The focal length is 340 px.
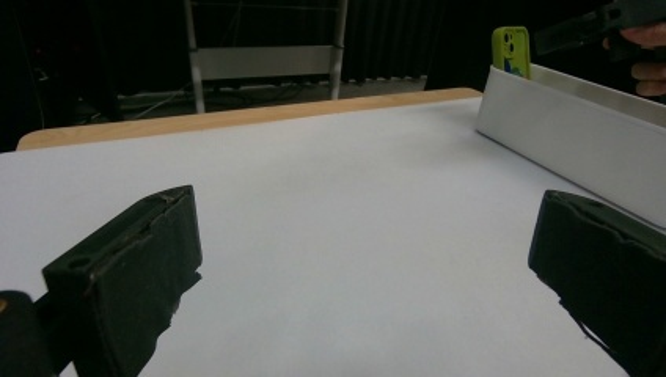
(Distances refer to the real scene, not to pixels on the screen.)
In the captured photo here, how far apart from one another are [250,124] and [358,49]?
87.89 inches

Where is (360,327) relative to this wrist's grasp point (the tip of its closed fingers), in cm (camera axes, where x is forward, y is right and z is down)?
(11.4, 0.9, 8.5)

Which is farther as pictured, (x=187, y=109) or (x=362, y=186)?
(x=187, y=109)

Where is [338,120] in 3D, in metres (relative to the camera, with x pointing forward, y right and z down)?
(0.501, 0.008, -0.101)

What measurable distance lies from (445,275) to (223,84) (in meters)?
2.197

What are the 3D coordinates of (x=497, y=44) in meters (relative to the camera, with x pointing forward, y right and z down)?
(0.455, 0.220, -0.194)

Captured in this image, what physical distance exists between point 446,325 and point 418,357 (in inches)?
1.36

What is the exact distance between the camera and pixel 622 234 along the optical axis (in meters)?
0.067

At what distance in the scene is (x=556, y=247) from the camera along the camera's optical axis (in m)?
0.082

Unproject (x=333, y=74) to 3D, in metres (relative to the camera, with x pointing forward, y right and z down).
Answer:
(1.922, 0.004, -0.647)

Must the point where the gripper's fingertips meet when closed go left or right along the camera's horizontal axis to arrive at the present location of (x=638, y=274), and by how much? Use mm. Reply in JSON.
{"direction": "right", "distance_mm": 48}

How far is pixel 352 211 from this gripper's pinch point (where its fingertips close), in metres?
0.215

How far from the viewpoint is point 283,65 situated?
181.6 cm

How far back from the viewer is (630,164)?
356 millimetres

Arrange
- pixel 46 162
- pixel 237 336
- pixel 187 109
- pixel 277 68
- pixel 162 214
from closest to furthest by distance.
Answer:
1. pixel 162 214
2. pixel 237 336
3. pixel 46 162
4. pixel 277 68
5. pixel 187 109

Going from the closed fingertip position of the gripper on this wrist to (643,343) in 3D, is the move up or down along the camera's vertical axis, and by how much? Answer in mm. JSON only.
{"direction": "down", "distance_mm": 21}

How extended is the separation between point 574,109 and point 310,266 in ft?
1.154

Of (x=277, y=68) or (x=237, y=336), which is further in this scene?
(x=277, y=68)

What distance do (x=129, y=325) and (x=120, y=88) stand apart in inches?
91.02

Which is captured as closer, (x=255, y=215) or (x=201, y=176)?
(x=255, y=215)

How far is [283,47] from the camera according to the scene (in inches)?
68.79

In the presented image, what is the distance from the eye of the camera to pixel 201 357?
20.0 centimetres

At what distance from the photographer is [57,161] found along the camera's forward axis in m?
0.345

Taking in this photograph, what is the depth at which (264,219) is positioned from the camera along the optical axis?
30.7cm

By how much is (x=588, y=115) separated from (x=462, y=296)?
0.901ft

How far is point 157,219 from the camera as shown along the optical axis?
0.238ft

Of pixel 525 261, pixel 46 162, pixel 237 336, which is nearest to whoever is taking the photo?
pixel 237 336
